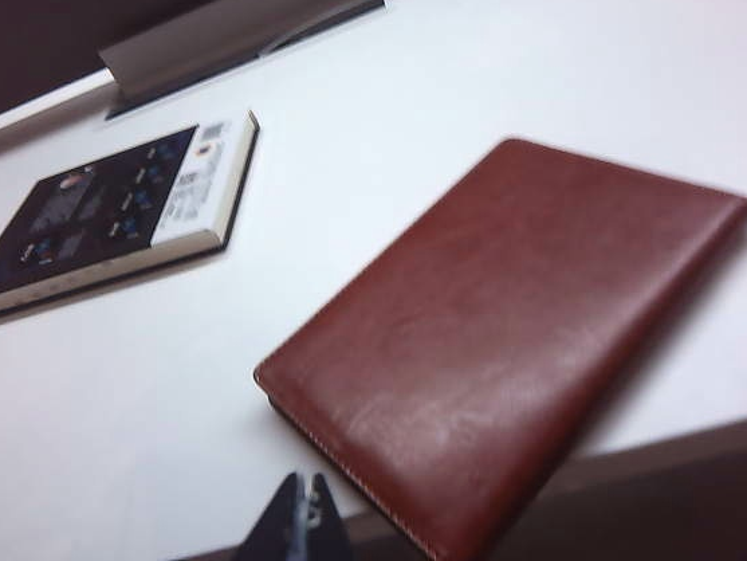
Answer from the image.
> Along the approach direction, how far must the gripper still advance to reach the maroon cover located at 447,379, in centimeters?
Around 13.8 cm
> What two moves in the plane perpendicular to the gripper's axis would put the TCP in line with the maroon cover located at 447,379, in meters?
Right: 0.046 m, then down: 0.115 m
